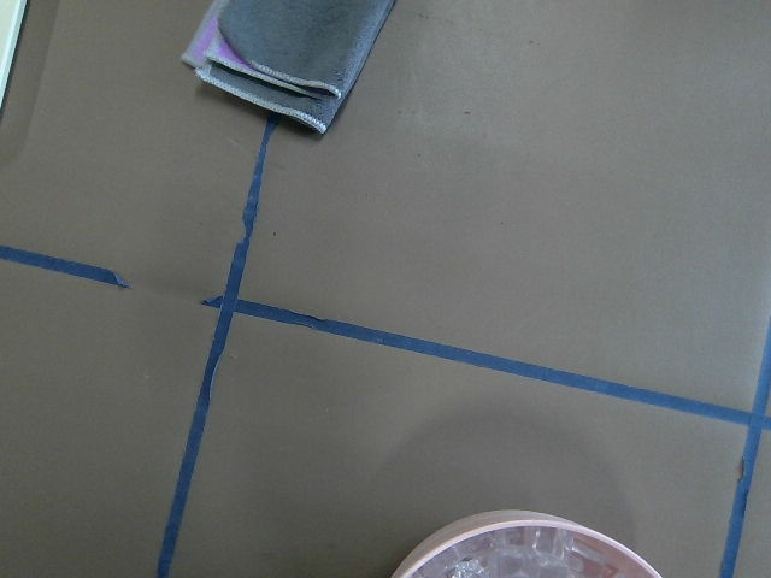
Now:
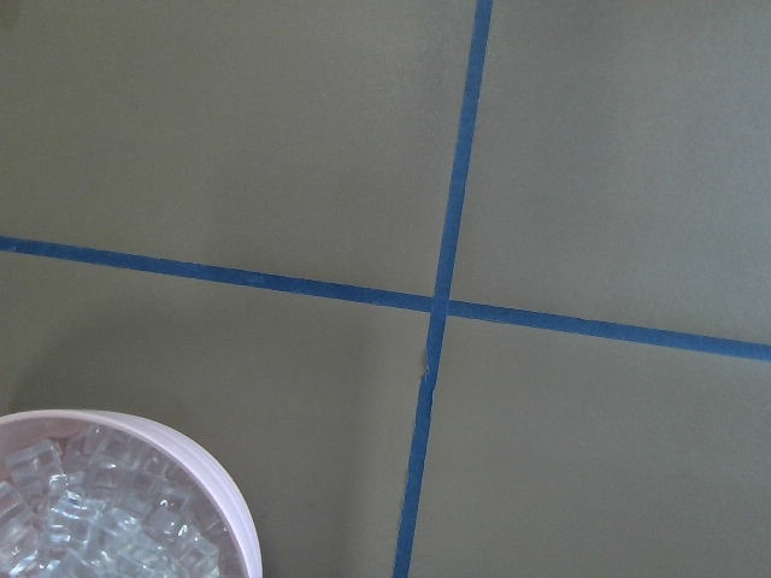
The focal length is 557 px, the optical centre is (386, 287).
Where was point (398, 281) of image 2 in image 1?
[723, 396]
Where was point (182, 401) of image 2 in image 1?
[529, 491]
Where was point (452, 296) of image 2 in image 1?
[767, 413]
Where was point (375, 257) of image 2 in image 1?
[704, 374]
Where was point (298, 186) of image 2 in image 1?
[641, 307]
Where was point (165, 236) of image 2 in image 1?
[521, 341]
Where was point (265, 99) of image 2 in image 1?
[617, 228]
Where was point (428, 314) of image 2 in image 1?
[746, 427]
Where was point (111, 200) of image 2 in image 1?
[473, 304]
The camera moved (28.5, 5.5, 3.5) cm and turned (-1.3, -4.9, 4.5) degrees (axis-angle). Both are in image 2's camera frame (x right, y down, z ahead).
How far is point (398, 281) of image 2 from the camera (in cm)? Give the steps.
In image 1: (723, 396)
Lens distortion: small
With the camera's turn undone = (723, 396) rotated by (1.3, 4.9, -4.5) degrees = (798, 359)
Shift in x = 798 - 398 = 400 px
Pixels from centre = 798 - 386 = 412 px
Depth = (focal length * move right - pixels from centre * move ahead) / shift = (557 * 28.5 - 412 * 3.5) / 400 = (15874.5 - 1442) / 400 = 14432.5 / 400 = 36.1 cm
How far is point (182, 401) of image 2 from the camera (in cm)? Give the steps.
In image 1: (529, 491)
Lens distortion: small
With the camera's turn undone = (529, 491) rotated by (1.3, 4.9, -4.5) degrees = (595, 468)
Shift in x = 595 - 182 = 413 px
Pixels from centre = 595 - 386 = 209 px
Depth = (focal length * move right - pixels from centre * move ahead) / shift = (557 * 28.5 - 209 * 3.5) / 413 = (15874.5 - 731.5) / 413 = 15143 / 413 = 36.7 cm
